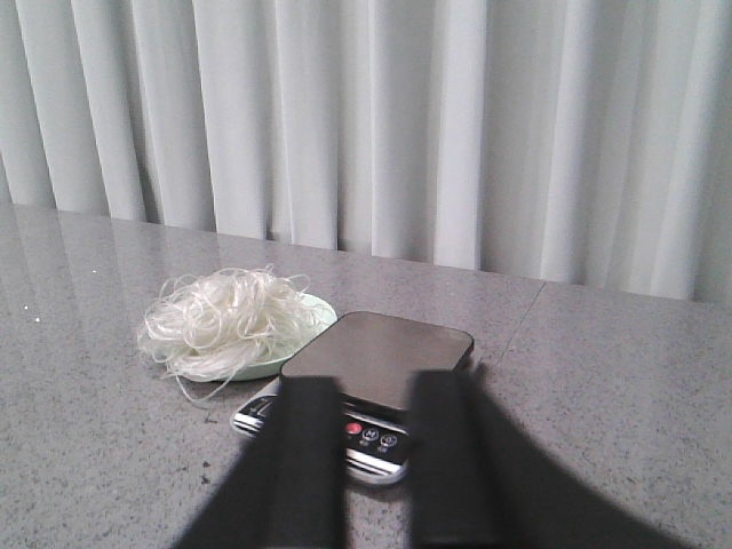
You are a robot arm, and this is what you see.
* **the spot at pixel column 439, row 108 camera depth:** 77.1 centimeters.
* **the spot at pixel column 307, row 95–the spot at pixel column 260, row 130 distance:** 12.0 centimeters.
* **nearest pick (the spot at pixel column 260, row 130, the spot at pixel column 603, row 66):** The spot at pixel column 603, row 66.
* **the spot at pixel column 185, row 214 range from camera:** 104.1 centimeters.
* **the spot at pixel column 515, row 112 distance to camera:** 73.0 centimeters.
